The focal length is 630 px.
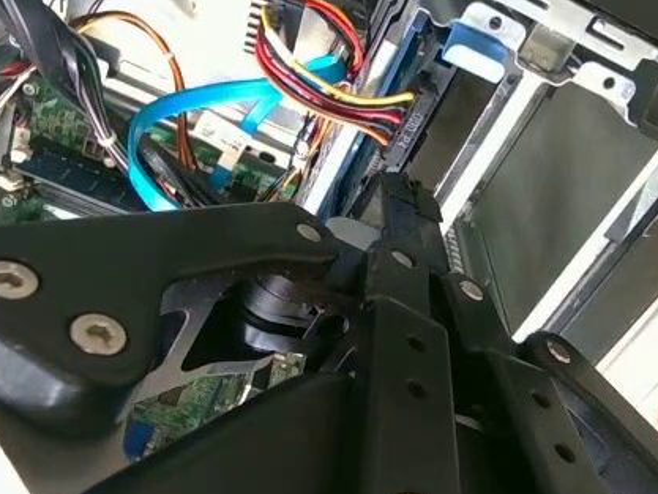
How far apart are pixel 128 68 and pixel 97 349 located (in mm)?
292

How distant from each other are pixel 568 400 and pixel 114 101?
298mm

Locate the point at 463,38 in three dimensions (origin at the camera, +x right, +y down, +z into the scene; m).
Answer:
(0.035, -0.054, 0.162)

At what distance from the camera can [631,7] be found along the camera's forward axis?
14.2cm

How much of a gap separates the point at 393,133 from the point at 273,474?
124mm

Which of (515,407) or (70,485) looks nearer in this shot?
(70,485)

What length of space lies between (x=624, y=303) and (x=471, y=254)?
14.0cm

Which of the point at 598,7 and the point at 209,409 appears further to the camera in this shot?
the point at 209,409

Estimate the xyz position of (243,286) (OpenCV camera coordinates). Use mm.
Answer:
(-14, 7, 107)

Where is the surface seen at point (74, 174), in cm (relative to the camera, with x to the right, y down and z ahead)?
(-13.3, -3.8, 33.3)

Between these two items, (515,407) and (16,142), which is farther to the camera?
(16,142)

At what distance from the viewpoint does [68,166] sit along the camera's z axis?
0.336 m

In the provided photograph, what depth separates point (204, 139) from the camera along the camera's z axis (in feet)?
0.995

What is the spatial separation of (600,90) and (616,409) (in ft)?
0.319

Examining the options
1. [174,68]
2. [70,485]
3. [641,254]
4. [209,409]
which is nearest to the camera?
[70,485]

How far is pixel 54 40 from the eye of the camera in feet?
0.707

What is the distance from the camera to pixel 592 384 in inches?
4.34

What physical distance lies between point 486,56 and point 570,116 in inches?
5.35

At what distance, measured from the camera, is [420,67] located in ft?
0.579

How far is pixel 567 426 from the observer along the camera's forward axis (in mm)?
88

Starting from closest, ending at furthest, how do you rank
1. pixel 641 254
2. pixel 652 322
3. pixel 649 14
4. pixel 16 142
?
pixel 649 14
pixel 641 254
pixel 16 142
pixel 652 322

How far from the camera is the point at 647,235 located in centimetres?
17.2

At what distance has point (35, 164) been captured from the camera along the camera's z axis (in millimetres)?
325
